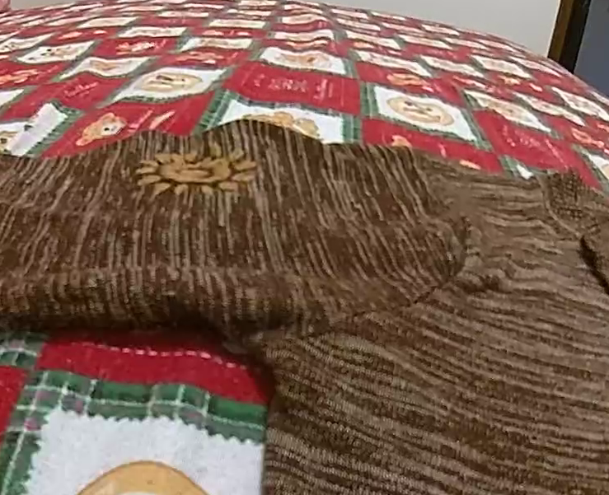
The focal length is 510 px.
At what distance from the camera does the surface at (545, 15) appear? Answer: The camera is 1936 mm from the surface at (545, 15).
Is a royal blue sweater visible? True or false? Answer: False
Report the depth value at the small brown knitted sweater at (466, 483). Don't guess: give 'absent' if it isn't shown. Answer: 115 mm.
